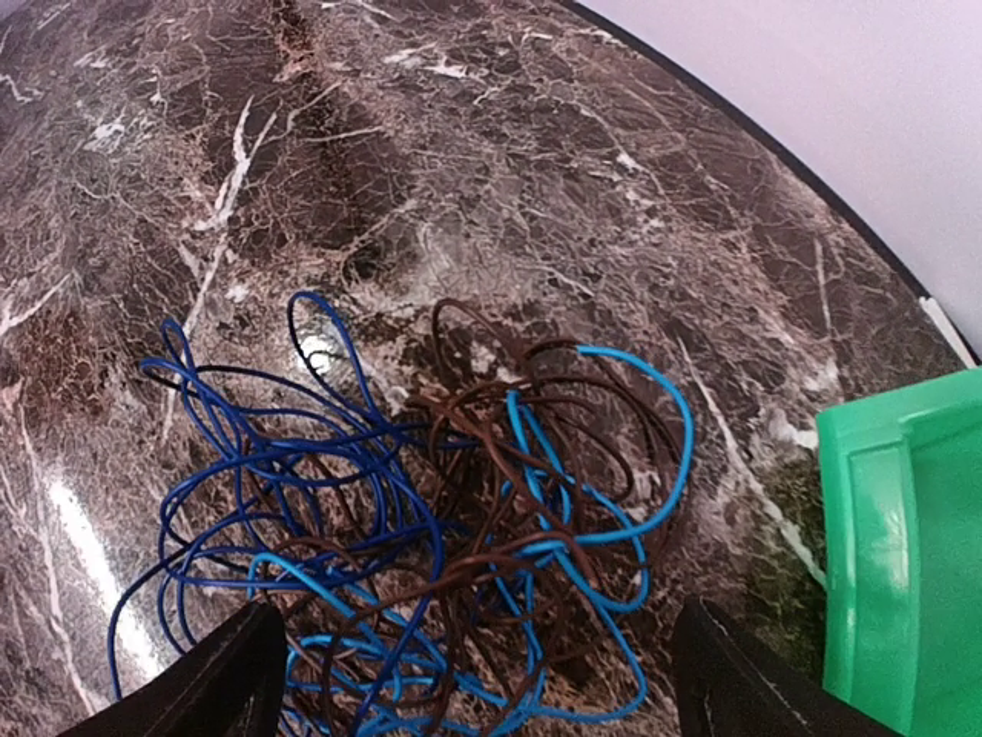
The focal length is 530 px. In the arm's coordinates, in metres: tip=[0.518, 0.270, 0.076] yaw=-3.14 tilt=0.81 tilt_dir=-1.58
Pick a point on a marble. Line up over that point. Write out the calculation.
Marble: pixel (209, 160)
Where the gripper would land: (477, 610)
Offset right in the picture ≈ -0.123 m
Offset up in the picture ≈ 0.179 m
Picture right, in the arm's axes = (cos(yaw), sin(yaw)) = (cos(-3.14), sin(-3.14)) = (-1.000, -0.002)
Picture up, in the arm's axes = (-sin(yaw), cos(yaw)) = (0.002, -1.000)
Move = offset right × picture right + offset up × picture up = -0.123 × (-1.000, -0.002) + 0.179 × (0.002, -1.000) = (0.123, -0.179) m
Target = tip + move = (0.518, 0.270) + (0.123, -0.179) = (0.641, 0.091) m
Length of the move = √(0.123² + (-0.179)²) = 0.217 m
Lined up before the move (within 0.02 m)? 0.217 ≥ 0.02, so no
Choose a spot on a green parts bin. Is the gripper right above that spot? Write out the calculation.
Green parts bin: pixel (901, 452)
Where the gripper would land: (477, 610)
Offset right in the picture ≈ 0.120 m
Offset up in the picture ≈ 0.035 m
Picture right, in the arm's axes = (cos(yaw), sin(yaw)) = (cos(-3.14), sin(-3.14)) = (-1.000, -0.002)
Picture up, in the arm's axes = (-sin(yaw), cos(yaw)) = (0.002, -1.000)
Move = offset right × picture right + offset up × picture up = 0.120 × (-1.000, -0.002) + 0.035 × (0.002, -1.000) = (-0.120, -0.035) m
Target = tip + move = (0.518, 0.270) + (-0.120, -0.035) = (0.398, 0.235) m
Length of the move = √((-0.120)² + (-0.035)²) = 0.125 m
Lined up (within 0.02 m)? 0.125 ≥ 0.02, so no
